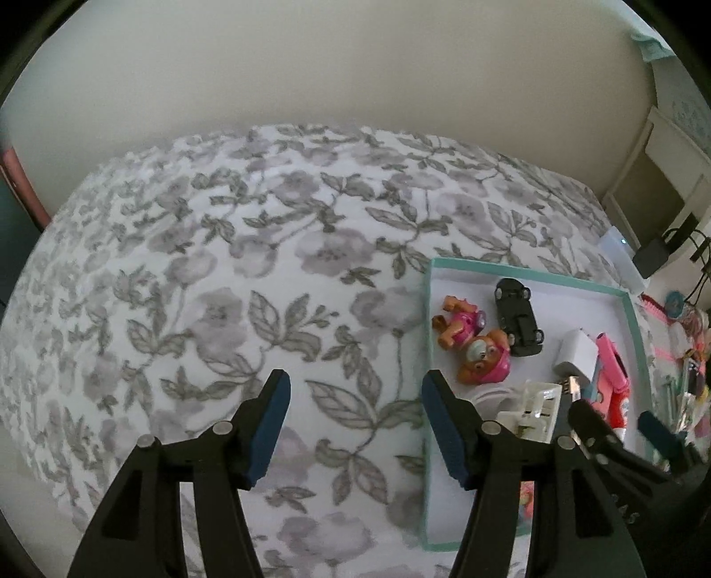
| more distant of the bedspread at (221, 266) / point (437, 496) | bedspread at (221, 266) |
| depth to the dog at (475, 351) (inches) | 7.3 |
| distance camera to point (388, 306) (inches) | 9.5 |
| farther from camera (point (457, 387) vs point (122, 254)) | point (122, 254) |
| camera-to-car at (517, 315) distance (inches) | 8.1 |
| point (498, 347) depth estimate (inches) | 7.3 |
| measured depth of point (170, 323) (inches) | 9.0 |
